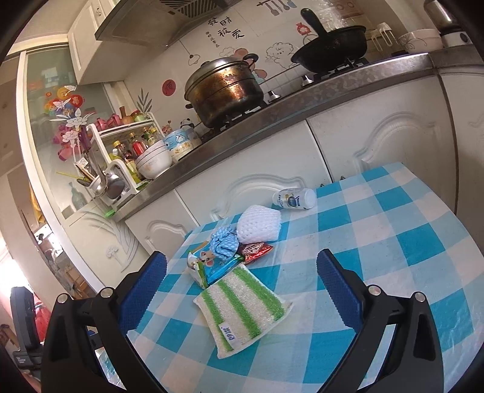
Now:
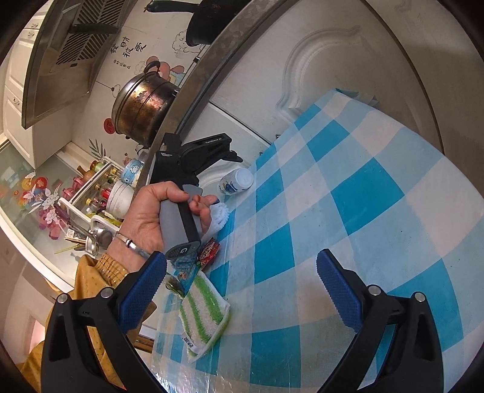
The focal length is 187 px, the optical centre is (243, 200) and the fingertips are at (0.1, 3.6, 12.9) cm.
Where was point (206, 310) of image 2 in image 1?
[258, 304]
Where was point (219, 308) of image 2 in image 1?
[280, 304]
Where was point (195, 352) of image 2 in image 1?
[232, 346]
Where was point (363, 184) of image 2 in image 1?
[420, 237]
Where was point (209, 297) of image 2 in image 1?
[261, 291]
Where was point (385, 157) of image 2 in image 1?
[436, 224]
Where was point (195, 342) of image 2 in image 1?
[238, 335]
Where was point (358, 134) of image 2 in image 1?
[419, 204]
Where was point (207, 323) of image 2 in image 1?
[261, 317]
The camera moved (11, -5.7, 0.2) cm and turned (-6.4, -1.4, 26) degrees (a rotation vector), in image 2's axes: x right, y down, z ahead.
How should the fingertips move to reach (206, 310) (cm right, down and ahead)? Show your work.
In image 1: (258, 304)
Lens distortion: too large to triangulate
Depth by eye: about 18.9 cm
Right of the camera: about -4.4 cm
Down from the camera: about 13.0 cm
From the fingertips = (right, down, depth) - fingertips = (-4.4, 13.0, 18.9) - (0.1, 3.6, 12.9) = (-4.5, 9.4, 6.0) cm
Between the fingers? no
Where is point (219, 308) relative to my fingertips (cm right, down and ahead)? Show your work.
In image 1: (280, 304)
Lens distortion: too large to triangulate
Depth by eye: about 18.0 cm
Right of the camera: about -2.7 cm
Down from the camera: about 12.0 cm
From the fingertips = (right, down, depth) - fingertips = (-2.7, 12.0, 18.0) - (0.1, 3.6, 12.9) = (-2.8, 8.4, 5.1) cm
Between the fingers? no
